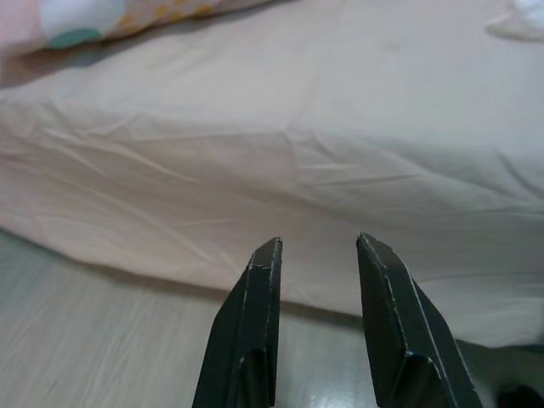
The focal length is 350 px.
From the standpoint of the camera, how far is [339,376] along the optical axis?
18.81 inches

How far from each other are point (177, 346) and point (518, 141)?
0.495 meters

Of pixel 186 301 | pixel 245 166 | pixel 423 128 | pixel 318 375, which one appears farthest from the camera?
pixel 186 301

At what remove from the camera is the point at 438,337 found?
0.227 ft

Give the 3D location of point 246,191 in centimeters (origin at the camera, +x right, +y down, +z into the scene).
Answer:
(-2.4, -1.0, 29.4)

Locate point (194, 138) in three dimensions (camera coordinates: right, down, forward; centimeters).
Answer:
(-6.5, -5.2, 27.6)

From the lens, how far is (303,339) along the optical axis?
50.4 cm

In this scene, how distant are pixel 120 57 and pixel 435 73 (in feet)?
0.870

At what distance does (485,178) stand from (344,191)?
95 mm

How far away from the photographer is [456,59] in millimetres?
269

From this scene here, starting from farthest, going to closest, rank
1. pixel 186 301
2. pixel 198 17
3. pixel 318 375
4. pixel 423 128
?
1. pixel 186 301
2. pixel 318 375
3. pixel 198 17
4. pixel 423 128

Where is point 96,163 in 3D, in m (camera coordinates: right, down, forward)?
(-0.164, -0.037, 0.316)

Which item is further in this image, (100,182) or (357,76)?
(100,182)

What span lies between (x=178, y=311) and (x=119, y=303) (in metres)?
0.103

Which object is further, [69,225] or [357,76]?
[69,225]

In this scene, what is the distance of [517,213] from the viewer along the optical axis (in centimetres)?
24.0

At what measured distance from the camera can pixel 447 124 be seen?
0.778ft

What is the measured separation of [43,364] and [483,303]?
1.962ft

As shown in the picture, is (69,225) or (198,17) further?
(69,225)

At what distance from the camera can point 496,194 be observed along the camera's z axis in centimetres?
23.5

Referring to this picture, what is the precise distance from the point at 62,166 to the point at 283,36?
0.239 meters

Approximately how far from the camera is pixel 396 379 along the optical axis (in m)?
0.069

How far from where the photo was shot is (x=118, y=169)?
31.5 cm
